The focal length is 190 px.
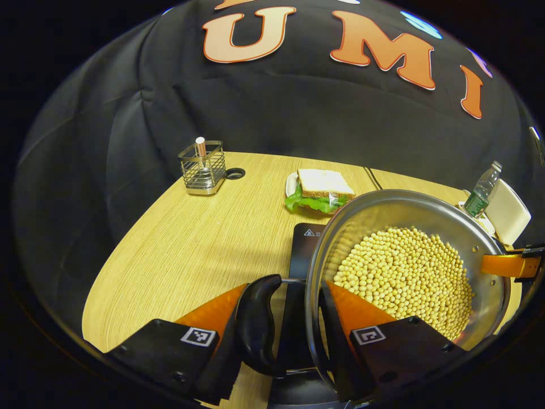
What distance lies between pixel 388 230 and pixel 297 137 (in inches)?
15.79

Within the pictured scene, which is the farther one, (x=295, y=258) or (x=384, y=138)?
(x=384, y=138)

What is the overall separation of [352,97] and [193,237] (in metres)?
0.530

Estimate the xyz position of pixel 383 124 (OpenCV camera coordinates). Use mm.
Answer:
(316, -264, 397)

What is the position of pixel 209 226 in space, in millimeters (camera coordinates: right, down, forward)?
(-106, 42, 289)

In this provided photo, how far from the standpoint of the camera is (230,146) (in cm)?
54.5

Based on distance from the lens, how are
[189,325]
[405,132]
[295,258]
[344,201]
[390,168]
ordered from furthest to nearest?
[390,168]
[405,132]
[344,201]
[295,258]
[189,325]

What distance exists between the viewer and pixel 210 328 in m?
0.072

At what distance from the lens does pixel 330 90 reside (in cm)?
37.4

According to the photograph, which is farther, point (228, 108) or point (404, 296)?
point (228, 108)

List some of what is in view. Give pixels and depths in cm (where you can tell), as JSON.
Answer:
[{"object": "wooden counter", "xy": [190, 249], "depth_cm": 24.8}, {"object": "black induction cooktop", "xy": [301, 249], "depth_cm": 20.4}, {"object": "wire basket", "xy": [201, 168]}, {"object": "black side handle", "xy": [257, 323], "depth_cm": 8.5}, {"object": "pot", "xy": [406, 273], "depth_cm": 15.3}, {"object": "sandwich", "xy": [318, 190], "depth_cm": 32.4}]

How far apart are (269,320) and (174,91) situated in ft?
2.316

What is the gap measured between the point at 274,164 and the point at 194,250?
1.074ft

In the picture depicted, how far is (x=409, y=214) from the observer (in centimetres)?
18.5

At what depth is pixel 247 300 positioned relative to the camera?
107mm

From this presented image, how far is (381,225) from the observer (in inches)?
7.64

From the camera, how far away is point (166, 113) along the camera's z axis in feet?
1.518

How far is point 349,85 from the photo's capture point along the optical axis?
34.9 centimetres
